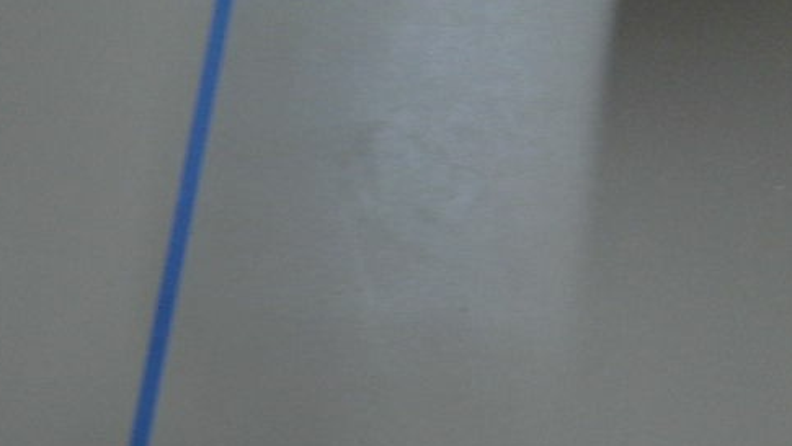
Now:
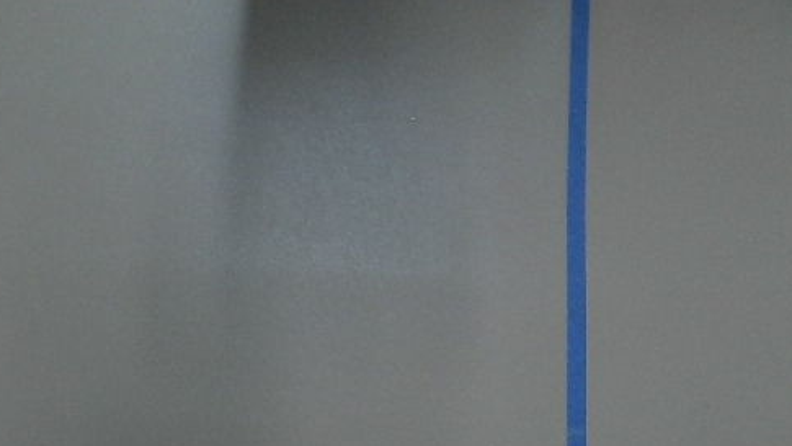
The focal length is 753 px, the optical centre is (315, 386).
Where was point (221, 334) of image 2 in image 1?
[392, 387]
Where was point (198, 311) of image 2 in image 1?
[371, 362]
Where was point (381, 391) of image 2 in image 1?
out of view
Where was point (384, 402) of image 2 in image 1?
out of view
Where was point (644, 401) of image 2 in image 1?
out of view
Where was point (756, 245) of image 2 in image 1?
out of view
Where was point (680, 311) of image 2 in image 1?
out of view
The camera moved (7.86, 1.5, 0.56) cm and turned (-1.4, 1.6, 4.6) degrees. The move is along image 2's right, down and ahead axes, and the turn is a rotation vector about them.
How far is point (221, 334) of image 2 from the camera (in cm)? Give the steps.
Same point in image 1: (392, 387)
Lens distortion: small
Corrected for the turn = (392, 387) rotated by (1.4, -1.6, -4.6) degrees = (370, 363)
Disparity in x = 370 - 221 = 149 px
Pixels from centre = 370 - 315 = 55 px
Depth = (focal length × move right - pixels from centre × move ahead) / disparity = (753 × 7.86 - 55 × 0.56) / 149 = (5918.58 - 30.8) / 149 = 5887.78 / 149 = 39.5 cm
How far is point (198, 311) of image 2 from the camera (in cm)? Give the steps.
Same point in image 1: (371, 362)
Lens distortion: small
Corrected for the turn = (371, 362) rotated by (1.4, -1.6, -4.6) degrees = (347, 340)
Disparity in x = 347 - 198 = 149 px
Pixels from centre = 347 - 315 = 32 px
Depth = (focal length × move right - pixels from centre × move ahead) / disparity = (753 × 7.86 - 32 × 0.56) / 149 = (5918.58 - 17.92) / 149 = 5900.66 / 149 = 39.6 cm
